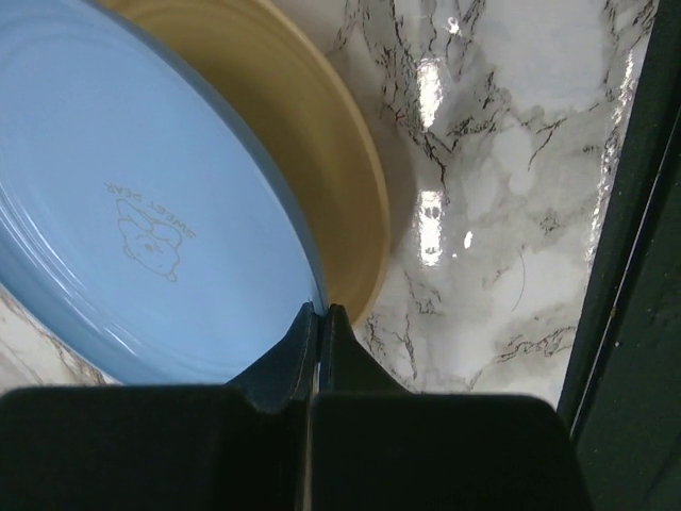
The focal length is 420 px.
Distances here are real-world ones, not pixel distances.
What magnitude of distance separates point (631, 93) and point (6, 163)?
9.53 inches

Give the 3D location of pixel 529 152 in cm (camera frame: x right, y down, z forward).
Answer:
(7.0, -4.1, 15.7)

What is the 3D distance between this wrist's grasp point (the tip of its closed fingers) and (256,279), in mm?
33

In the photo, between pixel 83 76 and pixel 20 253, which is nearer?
pixel 83 76

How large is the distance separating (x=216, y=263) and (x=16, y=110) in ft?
0.31

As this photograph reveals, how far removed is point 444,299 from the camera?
20.7cm

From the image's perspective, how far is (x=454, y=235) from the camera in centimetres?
18.6

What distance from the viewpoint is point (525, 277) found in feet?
0.61

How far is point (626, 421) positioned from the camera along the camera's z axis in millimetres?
207

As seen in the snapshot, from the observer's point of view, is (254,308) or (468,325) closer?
(254,308)

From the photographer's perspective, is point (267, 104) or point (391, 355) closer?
point (267, 104)

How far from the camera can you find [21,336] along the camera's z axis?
411mm

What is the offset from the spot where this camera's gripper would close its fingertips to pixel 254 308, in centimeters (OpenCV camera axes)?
(-3.0, 0.1, 2.3)

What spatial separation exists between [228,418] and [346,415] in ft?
0.04

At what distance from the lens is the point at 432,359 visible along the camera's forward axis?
23.1cm

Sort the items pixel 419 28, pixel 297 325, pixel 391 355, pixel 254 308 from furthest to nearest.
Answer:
pixel 391 355 → pixel 254 308 → pixel 419 28 → pixel 297 325

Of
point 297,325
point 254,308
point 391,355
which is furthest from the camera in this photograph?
point 391,355

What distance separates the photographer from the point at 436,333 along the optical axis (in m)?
0.22

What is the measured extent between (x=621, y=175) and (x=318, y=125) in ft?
0.39

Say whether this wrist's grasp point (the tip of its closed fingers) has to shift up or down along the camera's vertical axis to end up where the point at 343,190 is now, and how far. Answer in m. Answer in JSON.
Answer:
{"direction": "up", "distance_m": 0.051}

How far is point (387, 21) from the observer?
150 millimetres

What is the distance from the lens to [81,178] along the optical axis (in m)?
0.17

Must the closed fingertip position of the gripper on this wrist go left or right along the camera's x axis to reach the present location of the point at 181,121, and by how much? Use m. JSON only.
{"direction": "left", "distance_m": 0.046}

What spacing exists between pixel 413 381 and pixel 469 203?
0.12 meters

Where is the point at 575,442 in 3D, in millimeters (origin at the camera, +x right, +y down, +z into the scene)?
(128, 100, 227)

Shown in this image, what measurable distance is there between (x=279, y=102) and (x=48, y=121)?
3.50 inches

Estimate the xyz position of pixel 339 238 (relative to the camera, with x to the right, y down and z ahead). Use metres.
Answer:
(-0.002, -0.010, 0.201)
